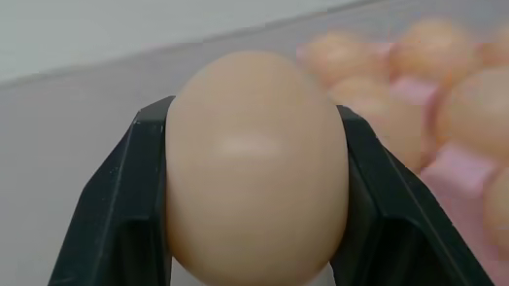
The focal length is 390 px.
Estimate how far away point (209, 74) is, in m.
0.08
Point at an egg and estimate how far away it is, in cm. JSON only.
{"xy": [257, 152], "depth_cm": 6.3}
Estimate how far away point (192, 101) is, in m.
0.07
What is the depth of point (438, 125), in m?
0.15
